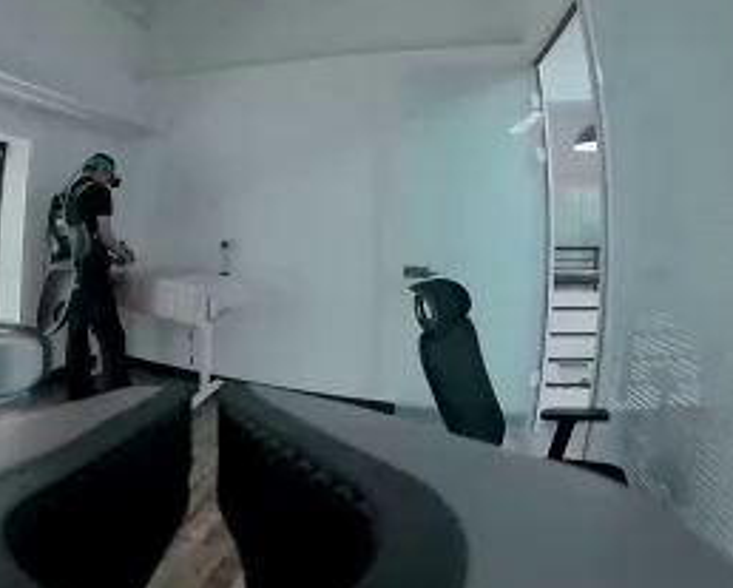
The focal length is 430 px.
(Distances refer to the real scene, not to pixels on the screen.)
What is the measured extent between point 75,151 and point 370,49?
91.71 inches

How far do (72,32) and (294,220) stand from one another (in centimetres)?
213.2

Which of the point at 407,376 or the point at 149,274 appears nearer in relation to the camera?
the point at 149,274

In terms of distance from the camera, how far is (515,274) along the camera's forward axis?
9.389 ft

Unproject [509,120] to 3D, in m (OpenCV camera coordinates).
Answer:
(0.974, -1.060, 2.713)

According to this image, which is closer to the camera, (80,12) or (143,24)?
(80,12)

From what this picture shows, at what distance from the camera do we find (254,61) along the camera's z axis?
2804 mm

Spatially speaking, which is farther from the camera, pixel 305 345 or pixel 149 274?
pixel 305 345

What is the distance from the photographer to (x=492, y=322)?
2.93m

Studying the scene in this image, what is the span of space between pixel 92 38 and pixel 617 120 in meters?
3.31

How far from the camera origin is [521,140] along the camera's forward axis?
107.26 inches

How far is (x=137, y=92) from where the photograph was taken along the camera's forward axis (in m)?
2.90

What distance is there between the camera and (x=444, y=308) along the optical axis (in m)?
1.53

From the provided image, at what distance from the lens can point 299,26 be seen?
275.2cm

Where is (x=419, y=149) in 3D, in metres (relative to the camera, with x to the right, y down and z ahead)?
(0.374, -0.924, 2.787)

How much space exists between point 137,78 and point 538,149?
311.2 centimetres

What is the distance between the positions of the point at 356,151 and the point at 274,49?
1022 mm

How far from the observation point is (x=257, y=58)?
2799 millimetres

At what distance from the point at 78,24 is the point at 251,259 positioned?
219.7 cm

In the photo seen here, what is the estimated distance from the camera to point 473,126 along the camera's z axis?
2.73 meters

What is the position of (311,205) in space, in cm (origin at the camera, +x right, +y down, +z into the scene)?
(-36.3, -59.6, 291.4)
